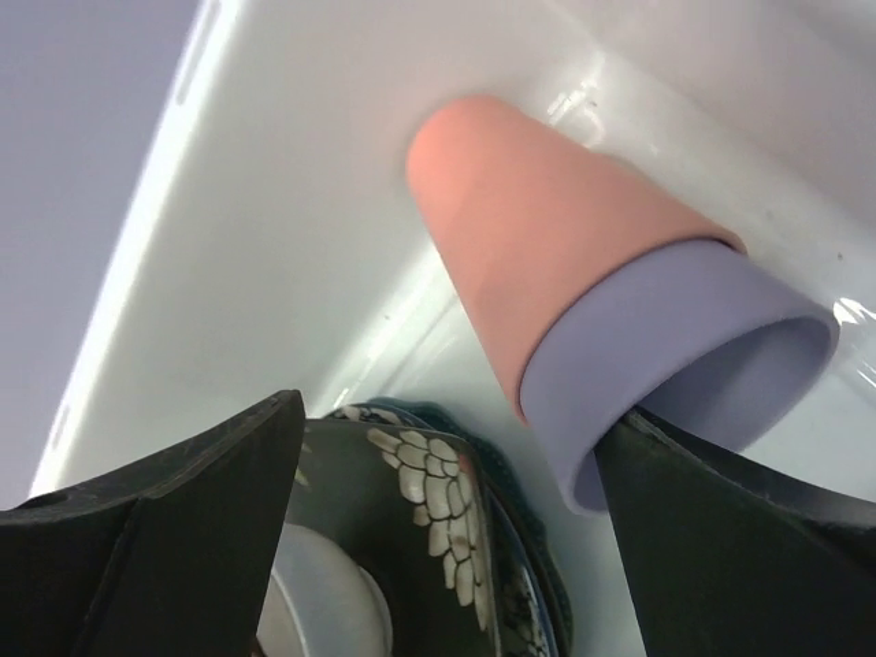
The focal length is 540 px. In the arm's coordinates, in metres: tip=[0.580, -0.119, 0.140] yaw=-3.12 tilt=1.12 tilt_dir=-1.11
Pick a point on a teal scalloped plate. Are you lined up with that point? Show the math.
Teal scalloped plate: pixel (527, 548)
Going straight down, the gripper lands at: (617, 392)
Offset right in the image ≈ -0.015 m
Offset up in the image ≈ -0.058 m
Image right, in the arm's axes = (cos(yaw), sin(yaw)) = (cos(-3.12), sin(-3.12)) = (-1.000, -0.022)
Image up, in the arm's axes = (-sin(yaw), cos(yaw)) = (0.022, -1.000)
Move = offset right * image right + offset up * image up = -0.015 * (-1.000, -0.022) + (-0.058) * (0.022, -1.000) = (0.014, 0.058) m
Target = tip + move = (0.580, -0.119) + (0.014, 0.058) = (0.594, -0.061) m
Distance to move = sqrt(0.014^2 + 0.058^2) = 0.060 m
Lined up (within 0.02 m)? 0.060 >= 0.02, so no
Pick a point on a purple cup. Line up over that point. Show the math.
Purple cup: pixel (685, 342)
Going straight down, the gripper lands at: (617, 392)
Offset right in the image ≈ 0.062 m
Offset up in the image ≈ 0.015 m
Image right, in the arm's axes = (cos(yaw), sin(yaw)) = (cos(-3.12), sin(-3.12)) = (-1.000, -0.022)
Image up, in the arm's axes = (-sin(yaw), cos(yaw)) = (0.022, -1.000)
Move = offset right * image right + offset up * image up = 0.062 * (-1.000, -0.022) + 0.015 * (0.022, -1.000) = (-0.062, -0.016) m
Target = tip + move = (0.580, -0.119) + (-0.062, -0.016) = (0.518, -0.135) m
Distance to move = sqrt((-0.062)^2 + (-0.016)^2) = 0.064 m
Already lined up (within 0.02 m)? 0.064 >= 0.02, so no
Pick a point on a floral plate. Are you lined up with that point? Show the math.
Floral plate: pixel (411, 507)
Going straight down, the gripper lands at: (617, 392)
Offset right in the image ≈ -0.076 m
Offset up in the image ≈ -0.051 m
Image right, in the arm's axes = (cos(yaw), sin(yaw)) = (cos(-3.12), sin(-3.12)) = (-1.000, -0.022)
Image up, in the arm's axes = (-sin(yaw), cos(yaw)) = (0.022, -1.000)
Move = offset right * image right + offset up * image up = -0.076 * (-1.000, -0.022) + (-0.051) * (0.022, -1.000) = (0.075, 0.053) m
Target = tip + move = (0.580, -0.119) + (0.075, 0.053) = (0.655, -0.066) m
Distance to move = sqrt(0.075^2 + 0.053^2) = 0.092 m
Lined up (within 0.02 m)? 0.092 >= 0.02, so no
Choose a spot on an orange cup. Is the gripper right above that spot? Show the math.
Orange cup: pixel (527, 226)
Going straight down, the gripper lands at: (617, 392)
Offset right in the image ≈ 0.015 m (measured parallel to the ground, though from here the point appears left of the landing spot)
Offset up in the image ≈ 0.051 m
Image right, in the arm's axes = (cos(yaw), sin(yaw)) = (cos(-3.12), sin(-3.12)) = (-1.000, -0.022)
Image up, in the arm's axes = (-sin(yaw), cos(yaw)) = (0.022, -1.000)
Move = offset right * image right + offset up * image up = 0.015 * (-1.000, -0.022) + 0.051 * (0.022, -1.000) = (-0.014, -0.051) m
Target = tip + move = (0.580, -0.119) + (-0.014, -0.051) = (0.566, -0.170) m
Distance to move = sqrt((-0.014)^2 + (-0.051)^2) = 0.053 m
Lined up (within 0.02 m)? 0.053 >= 0.02, so no
